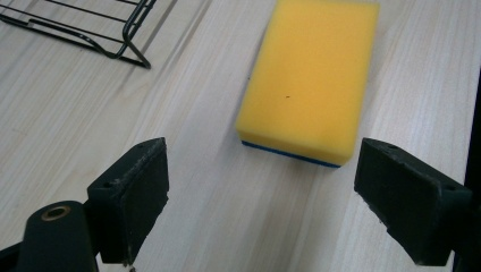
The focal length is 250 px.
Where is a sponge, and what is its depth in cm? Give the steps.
Pixel: (309, 85)
Edges: (254, 67), (364, 86)
Size in pixels = sqrt((364 - 254)**2 + (86 - 67)**2) = 112 px
True size ~ 6.7 cm
Distance from the camera = focal length * true size / size in pixels = 250 * 6.7 / 112 = 15.0 cm
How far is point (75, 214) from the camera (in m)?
0.061
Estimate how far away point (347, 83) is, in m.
0.146
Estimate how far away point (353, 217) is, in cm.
15.3
